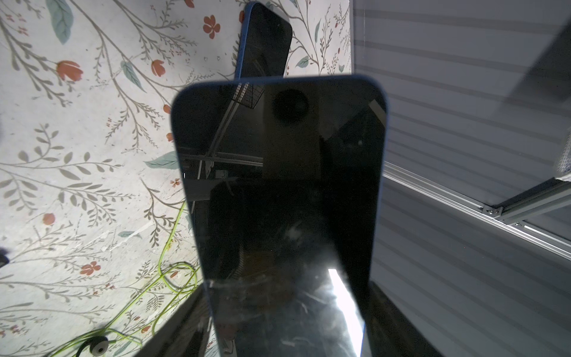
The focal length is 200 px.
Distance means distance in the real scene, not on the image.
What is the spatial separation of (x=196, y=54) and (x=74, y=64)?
0.084 metres

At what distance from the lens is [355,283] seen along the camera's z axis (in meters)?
0.078

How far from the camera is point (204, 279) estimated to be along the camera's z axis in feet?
0.258

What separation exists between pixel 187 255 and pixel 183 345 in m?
0.233

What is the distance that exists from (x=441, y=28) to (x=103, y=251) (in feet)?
1.759

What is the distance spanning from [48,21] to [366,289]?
211mm

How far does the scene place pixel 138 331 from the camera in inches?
10.40

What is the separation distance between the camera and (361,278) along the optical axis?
0.077m

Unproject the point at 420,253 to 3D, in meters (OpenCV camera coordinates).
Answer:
(0.417, 0.216, 0.617)

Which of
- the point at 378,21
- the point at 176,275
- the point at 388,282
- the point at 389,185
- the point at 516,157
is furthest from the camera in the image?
the point at 389,185

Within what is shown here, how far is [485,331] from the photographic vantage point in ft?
1.681

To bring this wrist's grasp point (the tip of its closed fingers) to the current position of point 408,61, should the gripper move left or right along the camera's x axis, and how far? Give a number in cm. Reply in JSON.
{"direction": "right", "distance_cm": 24.6}

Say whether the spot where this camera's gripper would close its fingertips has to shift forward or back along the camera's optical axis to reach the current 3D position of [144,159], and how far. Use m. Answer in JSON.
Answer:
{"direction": "forward", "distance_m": 0.088}

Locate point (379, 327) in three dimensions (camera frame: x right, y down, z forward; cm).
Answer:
(3.6, 5.3, 7.6)

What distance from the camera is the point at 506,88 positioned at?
0.338m

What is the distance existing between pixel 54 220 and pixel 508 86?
60.4 centimetres

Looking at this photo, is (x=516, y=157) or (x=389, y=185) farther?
(x=389, y=185)

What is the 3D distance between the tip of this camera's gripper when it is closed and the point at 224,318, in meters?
0.028

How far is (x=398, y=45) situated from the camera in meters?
0.387

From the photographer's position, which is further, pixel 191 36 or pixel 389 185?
pixel 389 185

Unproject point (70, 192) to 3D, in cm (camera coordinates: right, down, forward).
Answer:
(-16.3, 1.0, 15.2)

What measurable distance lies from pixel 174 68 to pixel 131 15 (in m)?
0.040

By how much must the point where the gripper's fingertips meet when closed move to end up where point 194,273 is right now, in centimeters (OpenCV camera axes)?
(-13.8, 8.5, 20.9)

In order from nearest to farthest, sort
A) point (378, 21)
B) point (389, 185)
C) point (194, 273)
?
point (194, 273), point (378, 21), point (389, 185)

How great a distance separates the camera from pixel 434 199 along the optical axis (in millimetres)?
664

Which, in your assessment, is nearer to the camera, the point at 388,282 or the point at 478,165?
the point at 478,165

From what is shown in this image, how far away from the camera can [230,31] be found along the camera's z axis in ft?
0.644
